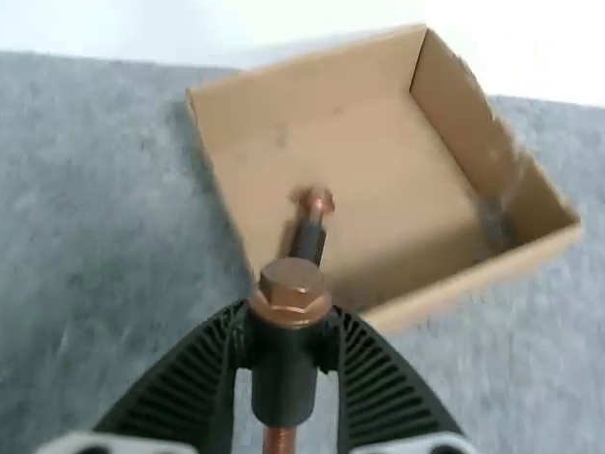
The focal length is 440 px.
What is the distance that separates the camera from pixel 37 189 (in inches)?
10.59

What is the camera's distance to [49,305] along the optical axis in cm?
23.5

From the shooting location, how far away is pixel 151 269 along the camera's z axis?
246 millimetres

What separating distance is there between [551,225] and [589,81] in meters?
0.144

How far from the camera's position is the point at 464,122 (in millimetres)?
270

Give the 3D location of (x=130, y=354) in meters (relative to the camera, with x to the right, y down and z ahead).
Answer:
(-0.087, 0.064, 0.224)

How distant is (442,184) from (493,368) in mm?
115

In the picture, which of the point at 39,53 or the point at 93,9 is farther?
the point at 39,53

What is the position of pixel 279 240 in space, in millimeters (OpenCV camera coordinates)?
(-13, 8, 257)

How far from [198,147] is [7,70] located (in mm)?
155

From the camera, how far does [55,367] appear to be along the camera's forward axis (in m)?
0.220

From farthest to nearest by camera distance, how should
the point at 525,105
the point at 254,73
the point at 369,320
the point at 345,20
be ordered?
the point at 525,105, the point at 345,20, the point at 254,73, the point at 369,320

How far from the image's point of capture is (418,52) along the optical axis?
0.936 feet

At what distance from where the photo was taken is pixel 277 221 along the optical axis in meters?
0.263

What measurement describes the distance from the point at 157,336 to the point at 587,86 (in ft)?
1.075

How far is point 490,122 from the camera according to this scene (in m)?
0.249

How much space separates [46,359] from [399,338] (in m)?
0.179

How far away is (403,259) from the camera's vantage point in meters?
0.254

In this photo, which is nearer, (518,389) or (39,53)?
(518,389)

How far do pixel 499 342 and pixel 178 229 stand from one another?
190 millimetres

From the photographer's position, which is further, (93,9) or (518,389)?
(93,9)

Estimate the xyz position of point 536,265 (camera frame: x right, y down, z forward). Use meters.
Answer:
(0.125, 0.021, 0.233)

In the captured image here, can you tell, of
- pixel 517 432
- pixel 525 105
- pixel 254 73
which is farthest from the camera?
pixel 525 105
